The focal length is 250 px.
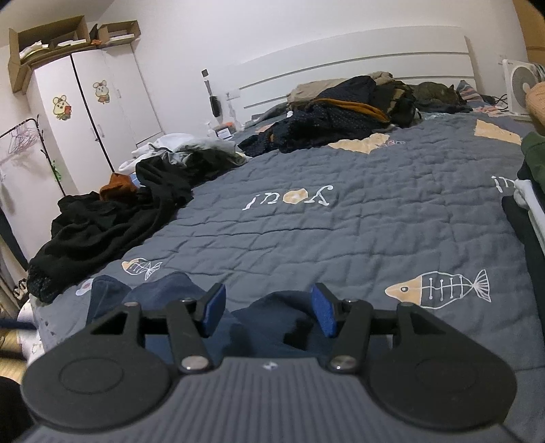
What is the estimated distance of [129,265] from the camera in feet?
1.691

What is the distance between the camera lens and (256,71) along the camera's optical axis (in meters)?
1.669

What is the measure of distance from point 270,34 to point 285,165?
142.8 centimetres

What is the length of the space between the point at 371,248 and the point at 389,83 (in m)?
1.194

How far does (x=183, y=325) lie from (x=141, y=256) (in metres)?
0.538

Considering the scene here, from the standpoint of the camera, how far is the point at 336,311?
0.295ft

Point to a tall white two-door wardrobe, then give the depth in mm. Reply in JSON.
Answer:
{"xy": [89, 112], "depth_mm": 1680}

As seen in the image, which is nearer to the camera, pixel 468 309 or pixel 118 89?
pixel 468 309

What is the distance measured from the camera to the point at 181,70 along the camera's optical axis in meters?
1.962

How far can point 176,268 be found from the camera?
0.457 meters

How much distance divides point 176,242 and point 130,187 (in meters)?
0.362

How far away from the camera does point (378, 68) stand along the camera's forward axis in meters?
1.282

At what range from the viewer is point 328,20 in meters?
1.247

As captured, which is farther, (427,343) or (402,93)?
(402,93)

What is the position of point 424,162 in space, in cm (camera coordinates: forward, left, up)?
(51.6, -37.6, 15.9)

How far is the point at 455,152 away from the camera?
50.9 centimetres

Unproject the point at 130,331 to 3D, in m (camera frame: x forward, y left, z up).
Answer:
(0.066, 0.043, -0.032)
